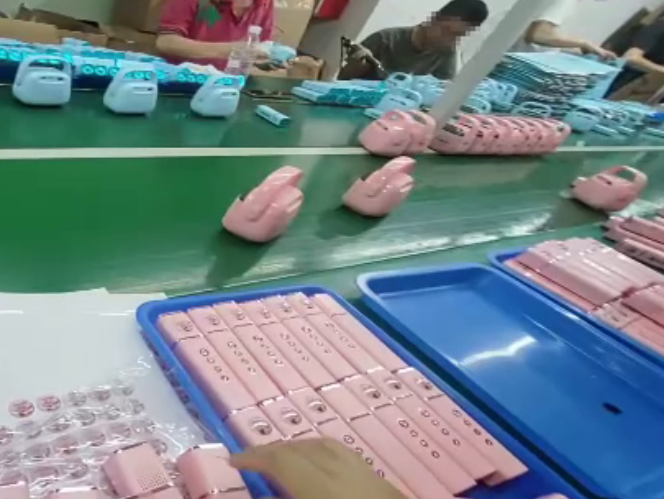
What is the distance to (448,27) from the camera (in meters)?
2.475

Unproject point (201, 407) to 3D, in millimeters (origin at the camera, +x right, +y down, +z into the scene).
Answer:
(-94, 158, 381)

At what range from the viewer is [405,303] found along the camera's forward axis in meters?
0.755

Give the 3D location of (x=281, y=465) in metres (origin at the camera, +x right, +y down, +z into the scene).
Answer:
(-0.026, 0.143, 0.270)

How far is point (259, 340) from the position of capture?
47.2 cm

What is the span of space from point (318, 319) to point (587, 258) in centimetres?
53.3

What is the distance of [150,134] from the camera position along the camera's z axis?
115.8cm

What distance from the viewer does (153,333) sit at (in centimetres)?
41.2

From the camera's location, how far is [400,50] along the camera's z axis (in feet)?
8.420

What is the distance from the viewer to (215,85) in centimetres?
114.4

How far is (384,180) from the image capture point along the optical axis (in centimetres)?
88.3

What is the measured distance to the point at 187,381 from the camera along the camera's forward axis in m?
0.390

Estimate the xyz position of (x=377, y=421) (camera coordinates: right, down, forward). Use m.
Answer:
(0.030, 0.181, 0.459)
